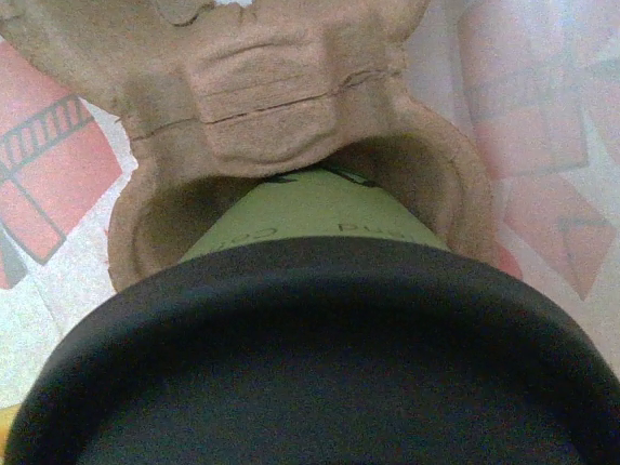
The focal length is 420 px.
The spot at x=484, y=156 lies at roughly fifteen centimetres from the camera.
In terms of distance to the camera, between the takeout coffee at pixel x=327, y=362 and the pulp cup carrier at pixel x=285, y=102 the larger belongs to the pulp cup carrier.
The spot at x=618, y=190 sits sixteen centimetres from the camera.
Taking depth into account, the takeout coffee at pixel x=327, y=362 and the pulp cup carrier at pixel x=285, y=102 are seven centimetres apart.
